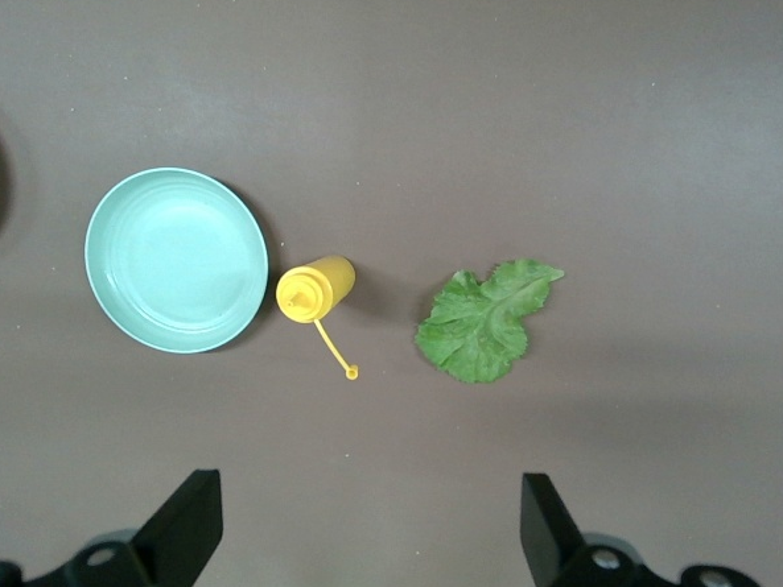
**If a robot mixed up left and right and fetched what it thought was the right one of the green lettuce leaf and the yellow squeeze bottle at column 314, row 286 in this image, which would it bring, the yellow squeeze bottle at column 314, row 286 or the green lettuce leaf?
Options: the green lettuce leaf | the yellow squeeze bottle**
the yellow squeeze bottle

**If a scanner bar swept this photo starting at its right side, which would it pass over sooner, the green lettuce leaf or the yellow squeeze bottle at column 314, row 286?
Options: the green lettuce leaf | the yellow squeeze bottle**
the green lettuce leaf

